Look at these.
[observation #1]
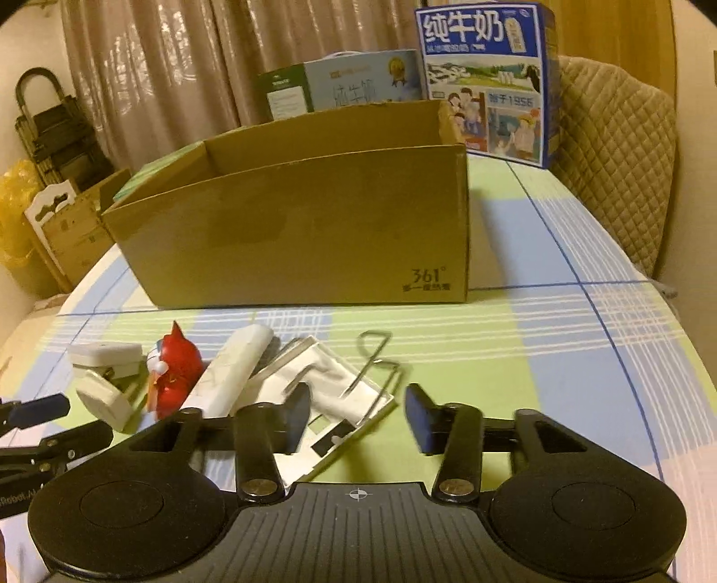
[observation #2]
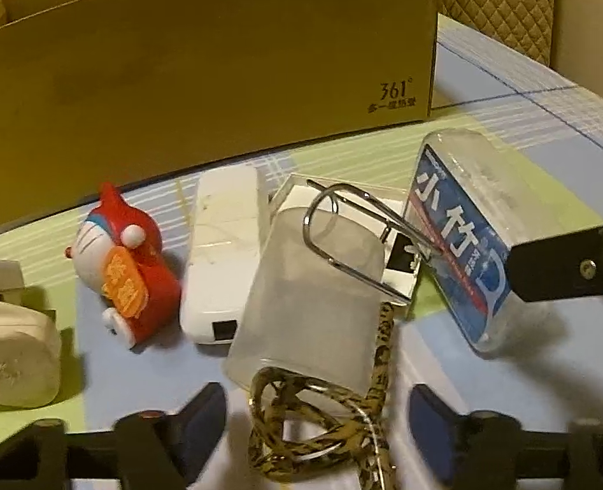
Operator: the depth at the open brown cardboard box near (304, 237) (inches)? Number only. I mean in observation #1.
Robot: 9.4
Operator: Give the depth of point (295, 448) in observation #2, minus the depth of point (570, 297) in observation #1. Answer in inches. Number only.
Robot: -3.6
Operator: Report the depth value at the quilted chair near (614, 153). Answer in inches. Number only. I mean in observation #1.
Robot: 18.6
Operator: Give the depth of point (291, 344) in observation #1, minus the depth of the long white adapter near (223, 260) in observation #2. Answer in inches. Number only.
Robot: 2.4
